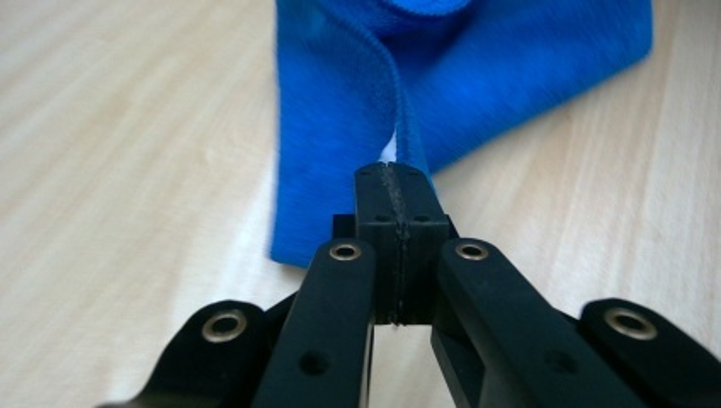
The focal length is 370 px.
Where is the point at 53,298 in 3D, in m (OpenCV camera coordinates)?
(-0.137, 0.042, 0.163)

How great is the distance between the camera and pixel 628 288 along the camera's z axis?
138 millimetres

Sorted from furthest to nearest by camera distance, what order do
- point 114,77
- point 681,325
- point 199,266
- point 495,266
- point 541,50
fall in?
point 114,77 → point 541,50 → point 199,266 → point 681,325 → point 495,266

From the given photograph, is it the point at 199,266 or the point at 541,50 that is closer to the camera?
the point at 199,266

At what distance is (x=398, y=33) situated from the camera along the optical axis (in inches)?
8.00

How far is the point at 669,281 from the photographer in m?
0.137

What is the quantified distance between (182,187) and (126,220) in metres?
0.030

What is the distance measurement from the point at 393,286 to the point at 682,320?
0.117m

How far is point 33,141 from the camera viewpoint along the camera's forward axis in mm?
214

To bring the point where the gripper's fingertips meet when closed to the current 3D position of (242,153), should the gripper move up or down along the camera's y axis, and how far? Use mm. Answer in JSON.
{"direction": "up", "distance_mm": 28}

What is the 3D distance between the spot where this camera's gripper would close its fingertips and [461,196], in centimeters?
6.4

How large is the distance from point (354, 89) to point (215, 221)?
0.095 metres

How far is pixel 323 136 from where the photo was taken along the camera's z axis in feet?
0.608

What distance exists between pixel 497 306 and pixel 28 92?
0.309 m

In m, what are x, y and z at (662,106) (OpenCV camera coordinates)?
(0.145, -0.047, 0.176)

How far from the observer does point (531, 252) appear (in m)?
0.149

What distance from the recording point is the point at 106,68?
9.44 inches

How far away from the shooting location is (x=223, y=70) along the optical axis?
22.5 centimetres

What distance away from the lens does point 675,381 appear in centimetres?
4.9

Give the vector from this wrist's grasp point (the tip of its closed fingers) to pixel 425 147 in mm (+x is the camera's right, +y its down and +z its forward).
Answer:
(20, -28, 59)

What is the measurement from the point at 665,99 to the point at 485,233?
11.7cm

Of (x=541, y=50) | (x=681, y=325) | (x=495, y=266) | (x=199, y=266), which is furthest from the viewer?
(x=541, y=50)

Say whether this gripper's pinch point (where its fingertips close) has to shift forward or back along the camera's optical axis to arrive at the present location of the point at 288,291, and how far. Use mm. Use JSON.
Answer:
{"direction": "forward", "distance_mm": 40}

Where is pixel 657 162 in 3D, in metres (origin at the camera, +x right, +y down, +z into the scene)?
(0.131, -0.019, 0.162)

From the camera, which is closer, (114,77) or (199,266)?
(199,266)
